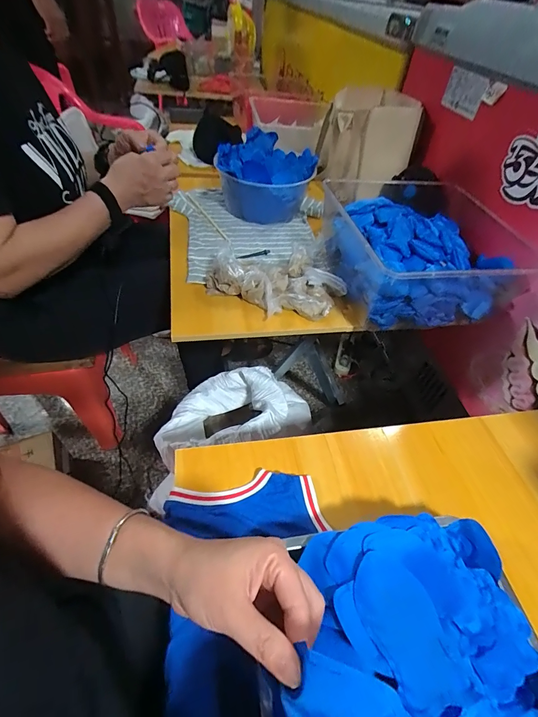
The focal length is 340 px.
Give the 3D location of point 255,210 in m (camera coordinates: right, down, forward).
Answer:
(-0.035, -0.387, 0.893)

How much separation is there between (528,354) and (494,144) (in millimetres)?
504

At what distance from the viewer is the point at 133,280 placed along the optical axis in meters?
0.742

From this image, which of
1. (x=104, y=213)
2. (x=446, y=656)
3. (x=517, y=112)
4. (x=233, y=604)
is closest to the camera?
(x=233, y=604)

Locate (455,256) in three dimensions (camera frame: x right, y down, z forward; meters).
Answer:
(0.360, -0.198, 0.663)

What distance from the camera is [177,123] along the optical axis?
1.903 metres

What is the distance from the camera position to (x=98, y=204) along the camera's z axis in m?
0.609

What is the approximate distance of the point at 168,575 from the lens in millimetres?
244

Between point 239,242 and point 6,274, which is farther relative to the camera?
point 239,242

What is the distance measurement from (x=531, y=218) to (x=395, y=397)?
811 mm

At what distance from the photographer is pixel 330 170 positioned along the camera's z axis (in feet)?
3.338

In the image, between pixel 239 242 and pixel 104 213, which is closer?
pixel 104 213

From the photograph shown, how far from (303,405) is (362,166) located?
74.2 centimetres

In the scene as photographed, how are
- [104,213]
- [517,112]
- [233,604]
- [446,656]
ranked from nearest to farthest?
[233,604] → [446,656] → [104,213] → [517,112]

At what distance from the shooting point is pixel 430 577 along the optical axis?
0.338 m

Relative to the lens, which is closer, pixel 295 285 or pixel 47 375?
pixel 295 285

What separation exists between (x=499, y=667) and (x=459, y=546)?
0.357 feet

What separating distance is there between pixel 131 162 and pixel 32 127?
0.710 feet

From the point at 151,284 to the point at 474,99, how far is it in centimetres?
89.0

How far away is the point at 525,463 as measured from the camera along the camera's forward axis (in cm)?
53.5

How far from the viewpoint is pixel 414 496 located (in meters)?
0.455

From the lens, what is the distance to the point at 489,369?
73.1 centimetres

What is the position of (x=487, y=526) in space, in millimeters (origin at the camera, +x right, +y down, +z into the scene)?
(282, 218, 443)
